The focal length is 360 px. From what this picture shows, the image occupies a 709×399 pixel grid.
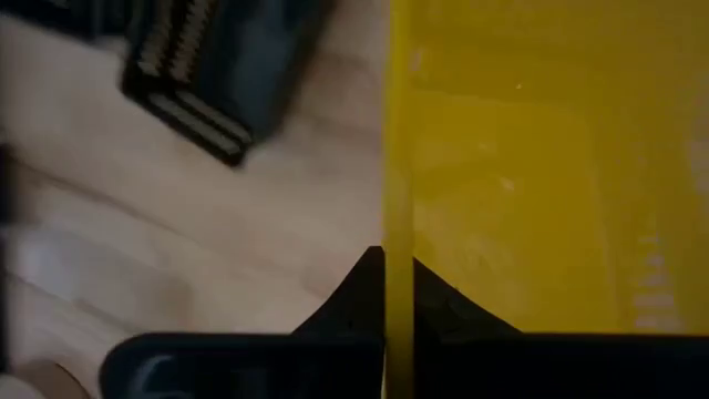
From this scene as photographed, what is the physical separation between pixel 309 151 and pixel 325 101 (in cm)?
4.1

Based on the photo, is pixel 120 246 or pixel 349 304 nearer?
pixel 349 304

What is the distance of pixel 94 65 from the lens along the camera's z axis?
339mm

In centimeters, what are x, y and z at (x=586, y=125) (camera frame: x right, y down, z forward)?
(14.0, -4.7, 21.6)

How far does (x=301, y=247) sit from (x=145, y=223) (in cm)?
17.6

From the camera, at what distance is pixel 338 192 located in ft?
0.93

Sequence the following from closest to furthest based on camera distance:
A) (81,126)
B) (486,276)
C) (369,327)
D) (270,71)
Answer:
(369,327) < (486,276) < (270,71) < (81,126)

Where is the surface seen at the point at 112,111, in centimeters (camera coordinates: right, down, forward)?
(-23.7, -8.8, 34.3)

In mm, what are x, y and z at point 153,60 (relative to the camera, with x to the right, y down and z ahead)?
(-166, -116, 289)

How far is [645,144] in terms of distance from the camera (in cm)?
20.9

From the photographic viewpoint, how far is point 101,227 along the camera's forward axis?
38.3 centimetres

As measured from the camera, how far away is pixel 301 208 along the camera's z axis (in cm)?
29.8

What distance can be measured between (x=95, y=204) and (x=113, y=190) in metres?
0.04

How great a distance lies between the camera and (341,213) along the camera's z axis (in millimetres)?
287

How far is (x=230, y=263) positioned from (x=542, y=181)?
0.877 ft

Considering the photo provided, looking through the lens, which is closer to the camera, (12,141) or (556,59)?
(556,59)

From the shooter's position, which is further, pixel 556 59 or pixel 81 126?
pixel 81 126

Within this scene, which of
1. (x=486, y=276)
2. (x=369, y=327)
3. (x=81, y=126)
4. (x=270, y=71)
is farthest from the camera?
(x=81, y=126)

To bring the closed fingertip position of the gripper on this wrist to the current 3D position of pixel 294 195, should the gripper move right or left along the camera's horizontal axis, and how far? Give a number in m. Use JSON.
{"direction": "left", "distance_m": 0.062}

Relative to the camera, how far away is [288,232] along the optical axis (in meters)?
0.31

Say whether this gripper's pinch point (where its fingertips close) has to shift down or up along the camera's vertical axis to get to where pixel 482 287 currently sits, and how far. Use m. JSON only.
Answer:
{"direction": "down", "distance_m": 0.029}

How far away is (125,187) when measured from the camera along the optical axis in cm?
35.9

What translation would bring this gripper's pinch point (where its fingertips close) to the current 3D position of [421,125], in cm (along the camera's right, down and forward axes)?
(2.7, -6.4, 9.9)

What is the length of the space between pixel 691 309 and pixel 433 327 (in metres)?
0.23

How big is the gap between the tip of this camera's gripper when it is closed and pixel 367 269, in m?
0.03

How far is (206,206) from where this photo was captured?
1.082ft

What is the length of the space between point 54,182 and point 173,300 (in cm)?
19.2
